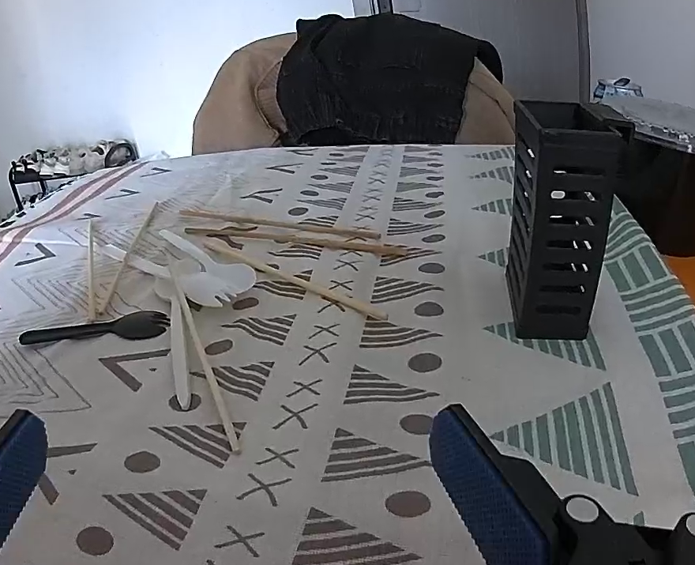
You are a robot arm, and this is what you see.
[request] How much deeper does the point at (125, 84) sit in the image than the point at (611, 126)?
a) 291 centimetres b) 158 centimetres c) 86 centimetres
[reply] b) 158 centimetres
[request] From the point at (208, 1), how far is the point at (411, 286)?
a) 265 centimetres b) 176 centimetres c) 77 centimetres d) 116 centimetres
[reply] b) 176 centimetres
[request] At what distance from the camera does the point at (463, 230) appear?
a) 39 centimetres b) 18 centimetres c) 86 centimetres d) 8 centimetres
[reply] a) 39 centimetres
